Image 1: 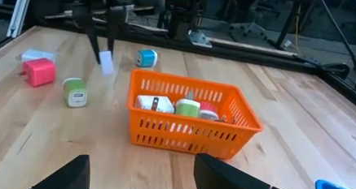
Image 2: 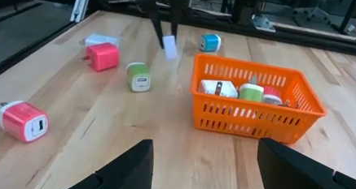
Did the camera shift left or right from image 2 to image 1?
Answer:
right
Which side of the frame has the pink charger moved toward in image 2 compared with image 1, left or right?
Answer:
right
